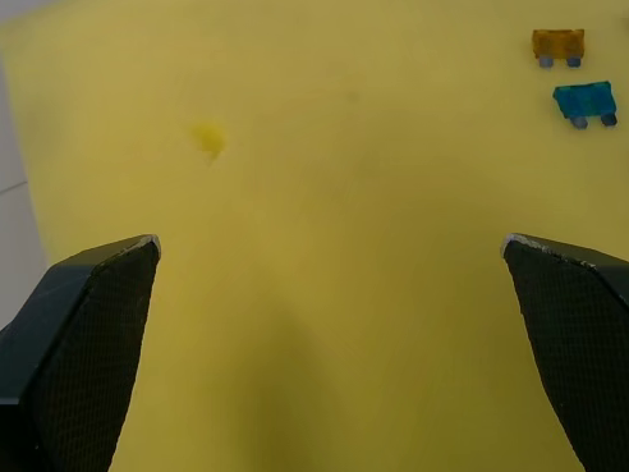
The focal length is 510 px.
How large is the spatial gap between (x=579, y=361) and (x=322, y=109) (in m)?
0.14

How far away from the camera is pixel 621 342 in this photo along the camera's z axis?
0.07 meters

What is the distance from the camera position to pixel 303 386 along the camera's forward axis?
13.3cm

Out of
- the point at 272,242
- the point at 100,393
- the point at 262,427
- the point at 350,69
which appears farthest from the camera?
the point at 350,69

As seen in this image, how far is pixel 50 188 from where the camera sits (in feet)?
0.67

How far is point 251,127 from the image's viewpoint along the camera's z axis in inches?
7.96

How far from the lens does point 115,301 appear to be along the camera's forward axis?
0.252 ft

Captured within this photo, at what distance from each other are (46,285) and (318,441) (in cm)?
8.0

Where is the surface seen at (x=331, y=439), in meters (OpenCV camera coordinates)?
(0.004, 0.049, 0.124)

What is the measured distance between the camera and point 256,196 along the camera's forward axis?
0.591 ft

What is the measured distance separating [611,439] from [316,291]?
0.09 metres

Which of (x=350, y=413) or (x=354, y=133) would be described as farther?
(x=354, y=133)

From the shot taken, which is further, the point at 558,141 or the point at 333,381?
the point at 558,141

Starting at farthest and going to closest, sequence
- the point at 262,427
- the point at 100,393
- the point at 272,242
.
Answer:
the point at 272,242
the point at 262,427
the point at 100,393

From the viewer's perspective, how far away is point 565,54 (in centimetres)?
19.6

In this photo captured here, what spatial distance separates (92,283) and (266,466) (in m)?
0.07

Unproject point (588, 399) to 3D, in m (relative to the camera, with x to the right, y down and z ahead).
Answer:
(0.041, 0.024, 0.078)

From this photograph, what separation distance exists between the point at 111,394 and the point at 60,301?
0.02 metres

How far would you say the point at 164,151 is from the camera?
0.20 metres

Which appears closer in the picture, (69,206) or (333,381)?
(333,381)

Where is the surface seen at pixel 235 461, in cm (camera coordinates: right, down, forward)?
(-1.9, 5.4, 12.2)

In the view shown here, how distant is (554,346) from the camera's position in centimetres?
8.7

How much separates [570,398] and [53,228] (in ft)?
0.59
